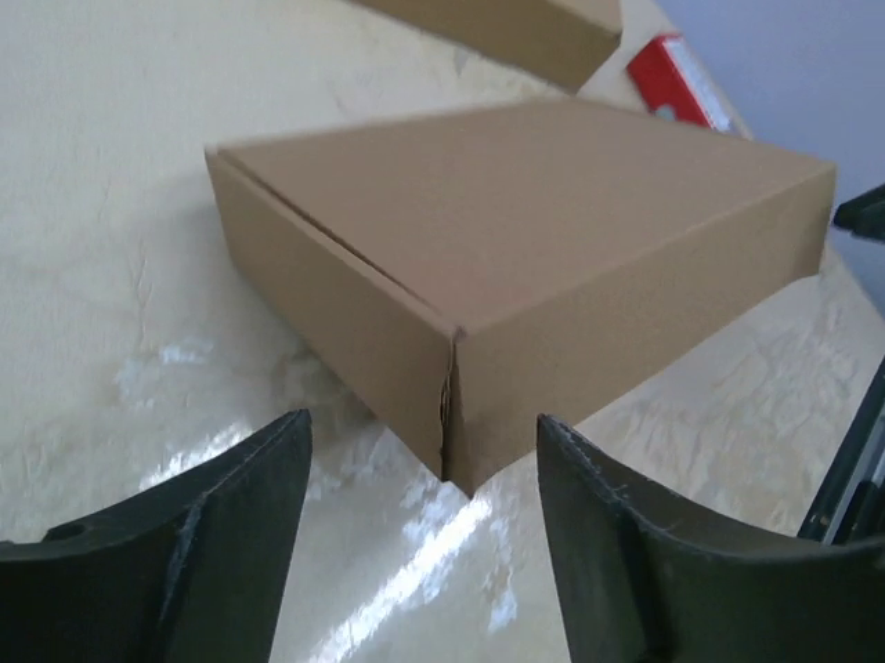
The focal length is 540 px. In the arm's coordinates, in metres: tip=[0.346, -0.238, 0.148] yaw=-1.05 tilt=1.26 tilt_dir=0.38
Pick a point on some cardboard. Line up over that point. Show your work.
Cardboard: pixel (492, 268)
Spot straight below the gripper: (316, 484)
Offset right in the picture ≈ 0.022 m
Offset up in the picture ≈ 0.053 m
Picture right, in the arm's axes = (cos(yaw), sin(yaw)) = (cos(-1.05), sin(-1.05)) = (0.498, -0.867)
Picture up, in the arm's axes = (-sin(yaw), cos(yaw)) = (0.867, 0.498)
Move = offset right × picture right + offset up × picture up = 0.022 × (0.498, -0.867) + 0.053 × (0.867, 0.498) = (0.057, 0.007) m
Goal = tip + move = (0.346, -0.238) + (0.057, 0.007) = (0.403, -0.231) m
Length of the move = √(0.057² + 0.007²) = 0.057 m
Lined up before moving (within 0.02 m)? 0.057 ≥ 0.02, so no
